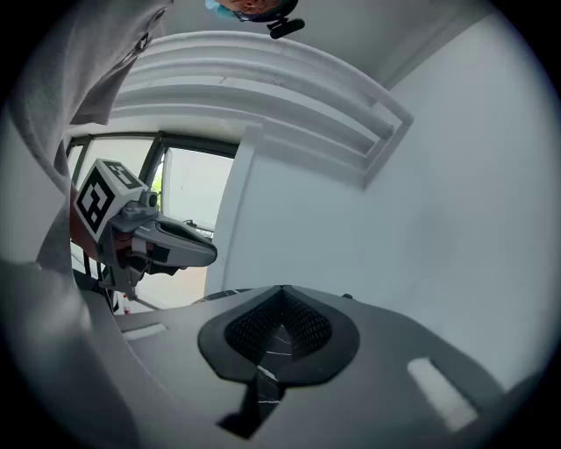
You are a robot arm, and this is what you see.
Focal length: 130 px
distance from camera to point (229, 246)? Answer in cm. 77.7 cm
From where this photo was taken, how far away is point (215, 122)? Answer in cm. 78.0 cm
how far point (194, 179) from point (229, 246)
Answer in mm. 857 mm
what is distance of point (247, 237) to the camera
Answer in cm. 82.5 cm
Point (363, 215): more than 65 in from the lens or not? no
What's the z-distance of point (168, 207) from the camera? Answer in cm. 113.3 cm
